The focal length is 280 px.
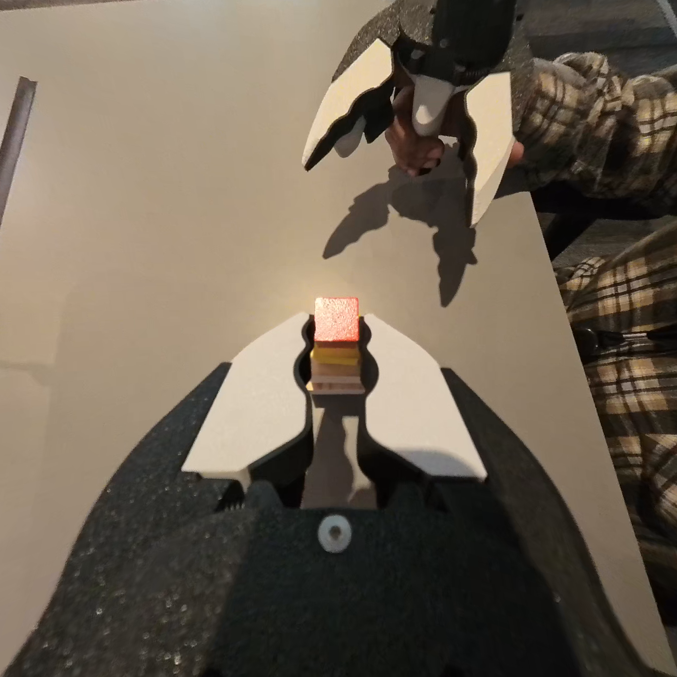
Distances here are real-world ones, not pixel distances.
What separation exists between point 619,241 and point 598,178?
1198mm

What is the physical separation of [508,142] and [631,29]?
228.8 cm

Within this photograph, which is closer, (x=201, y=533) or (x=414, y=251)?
(x=201, y=533)

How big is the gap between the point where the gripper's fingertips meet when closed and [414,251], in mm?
187

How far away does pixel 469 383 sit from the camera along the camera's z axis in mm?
258

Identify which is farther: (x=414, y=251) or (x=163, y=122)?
(x=163, y=122)

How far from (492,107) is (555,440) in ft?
0.846

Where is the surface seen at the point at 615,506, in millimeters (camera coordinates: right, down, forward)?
(225, 136, 230)

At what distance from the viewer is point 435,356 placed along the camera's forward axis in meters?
0.265

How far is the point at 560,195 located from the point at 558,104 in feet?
0.431

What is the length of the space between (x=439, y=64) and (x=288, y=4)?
36.8cm

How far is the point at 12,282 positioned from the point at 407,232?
409mm

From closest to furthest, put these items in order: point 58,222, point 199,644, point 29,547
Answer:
point 199,644, point 29,547, point 58,222

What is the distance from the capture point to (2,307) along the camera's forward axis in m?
0.284

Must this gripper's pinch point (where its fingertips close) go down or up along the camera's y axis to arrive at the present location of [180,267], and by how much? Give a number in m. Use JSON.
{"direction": "up", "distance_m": 0.063}

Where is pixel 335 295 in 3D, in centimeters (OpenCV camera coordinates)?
(-0.3, -4.3, 28.2)

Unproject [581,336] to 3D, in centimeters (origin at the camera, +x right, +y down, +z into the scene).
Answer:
(24.7, -0.2, 28.8)

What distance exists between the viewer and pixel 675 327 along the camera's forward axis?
0.246 m

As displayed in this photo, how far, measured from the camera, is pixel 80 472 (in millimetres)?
244

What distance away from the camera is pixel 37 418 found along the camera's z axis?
0.256 m

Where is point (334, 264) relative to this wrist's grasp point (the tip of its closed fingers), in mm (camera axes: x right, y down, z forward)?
(-4, -66, 147)

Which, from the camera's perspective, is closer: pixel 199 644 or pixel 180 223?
pixel 199 644

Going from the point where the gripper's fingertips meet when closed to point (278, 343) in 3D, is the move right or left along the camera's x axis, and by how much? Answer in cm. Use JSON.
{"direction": "left", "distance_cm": 2.1}

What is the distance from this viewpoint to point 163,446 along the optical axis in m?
0.067

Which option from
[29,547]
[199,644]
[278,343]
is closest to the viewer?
[199,644]

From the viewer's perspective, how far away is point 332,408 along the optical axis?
0.834ft

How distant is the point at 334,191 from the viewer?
0.313 meters
